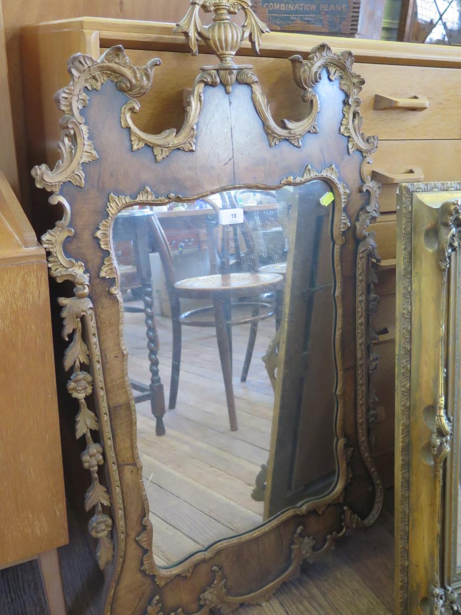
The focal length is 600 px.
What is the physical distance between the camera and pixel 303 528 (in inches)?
51.0

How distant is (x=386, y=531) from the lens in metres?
1.50

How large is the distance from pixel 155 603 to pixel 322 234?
802mm

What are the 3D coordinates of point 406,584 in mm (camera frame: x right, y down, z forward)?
(341, 537, 1138)

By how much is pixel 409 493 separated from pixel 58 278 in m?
0.75

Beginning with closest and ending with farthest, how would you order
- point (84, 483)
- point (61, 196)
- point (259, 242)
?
1. point (61, 196)
2. point (259, 242)
3. point (84, 483)

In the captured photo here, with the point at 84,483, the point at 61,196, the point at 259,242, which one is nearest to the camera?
the point at 61,196

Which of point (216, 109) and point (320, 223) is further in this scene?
point (320, 223)

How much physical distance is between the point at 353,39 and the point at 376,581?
1186 millimetres

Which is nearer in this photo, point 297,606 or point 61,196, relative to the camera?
point 61,196

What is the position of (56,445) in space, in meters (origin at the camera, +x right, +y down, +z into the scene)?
(-0.30, 0.24, 1.03)

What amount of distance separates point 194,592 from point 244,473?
0.25 m

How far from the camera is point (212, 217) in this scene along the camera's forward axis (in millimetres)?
1090

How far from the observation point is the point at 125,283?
103cm

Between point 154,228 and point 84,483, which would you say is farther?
point 84,483

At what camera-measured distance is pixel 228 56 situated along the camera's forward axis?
1029 millimetres

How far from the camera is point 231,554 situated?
1.21 meters

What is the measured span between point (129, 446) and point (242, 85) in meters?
0.67

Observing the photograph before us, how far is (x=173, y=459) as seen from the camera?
115 cm

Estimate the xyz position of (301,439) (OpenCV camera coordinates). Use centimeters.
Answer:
(16, 29, 131)

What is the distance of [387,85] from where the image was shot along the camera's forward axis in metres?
1.31

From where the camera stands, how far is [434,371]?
106 centimetres

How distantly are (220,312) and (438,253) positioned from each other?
1.35ft
